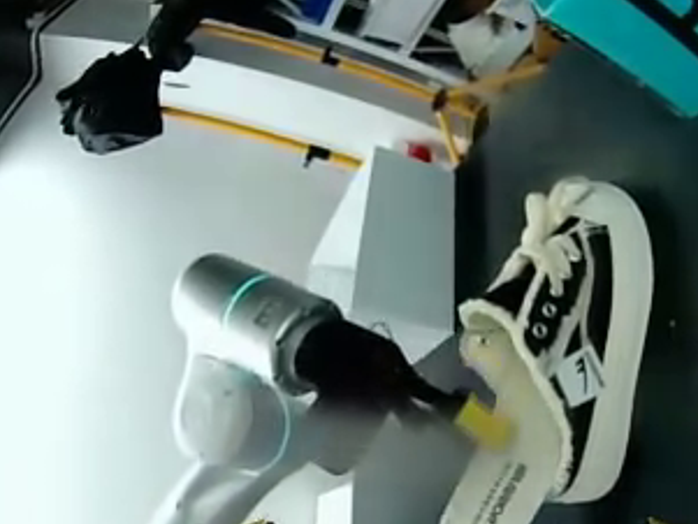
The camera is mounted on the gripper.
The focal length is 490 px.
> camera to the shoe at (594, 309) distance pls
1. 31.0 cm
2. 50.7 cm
1
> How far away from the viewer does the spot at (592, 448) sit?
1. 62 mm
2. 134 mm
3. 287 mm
3
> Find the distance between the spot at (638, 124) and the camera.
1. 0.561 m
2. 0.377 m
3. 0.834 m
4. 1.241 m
2
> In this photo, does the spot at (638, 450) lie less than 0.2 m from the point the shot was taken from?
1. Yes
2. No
2
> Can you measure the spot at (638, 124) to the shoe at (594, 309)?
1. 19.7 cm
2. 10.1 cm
1
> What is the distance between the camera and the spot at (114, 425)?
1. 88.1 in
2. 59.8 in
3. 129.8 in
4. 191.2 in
2
